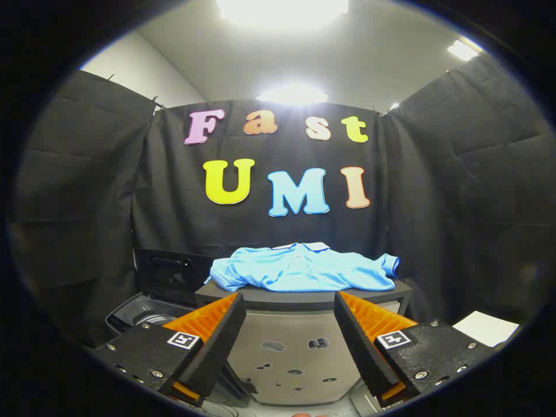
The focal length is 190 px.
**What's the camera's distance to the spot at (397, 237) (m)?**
0.95 meters or so.

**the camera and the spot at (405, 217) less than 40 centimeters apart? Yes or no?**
No

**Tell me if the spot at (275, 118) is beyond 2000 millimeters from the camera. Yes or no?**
No

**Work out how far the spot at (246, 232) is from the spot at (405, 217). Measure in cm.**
The distance is about 93 centimeters.

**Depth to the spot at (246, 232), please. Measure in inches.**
Maybe 43 inches.

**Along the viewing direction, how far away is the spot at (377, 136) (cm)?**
Depth: 114 centimeters.

